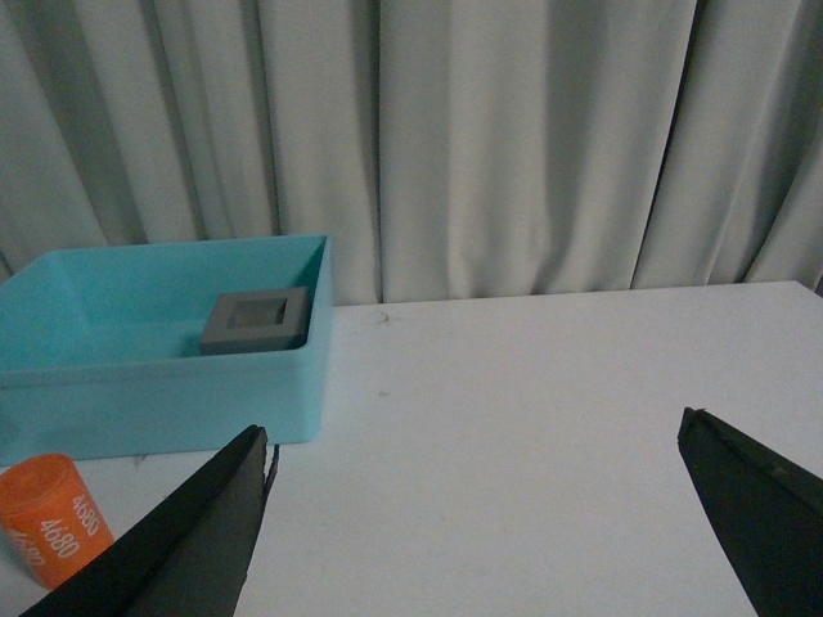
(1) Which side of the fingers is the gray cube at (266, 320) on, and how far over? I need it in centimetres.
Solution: 14.3 cm left
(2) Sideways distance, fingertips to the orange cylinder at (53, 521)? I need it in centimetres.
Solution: 22.5 cm left
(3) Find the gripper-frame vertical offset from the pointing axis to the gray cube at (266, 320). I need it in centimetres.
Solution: 17.1 cm down
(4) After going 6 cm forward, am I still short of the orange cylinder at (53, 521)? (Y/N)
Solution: Y
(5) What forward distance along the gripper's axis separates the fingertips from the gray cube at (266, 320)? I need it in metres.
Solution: 0.329 m
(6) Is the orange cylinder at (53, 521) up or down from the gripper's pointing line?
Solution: down
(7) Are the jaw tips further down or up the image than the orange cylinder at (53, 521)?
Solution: up
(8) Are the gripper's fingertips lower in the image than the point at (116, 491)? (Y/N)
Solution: N
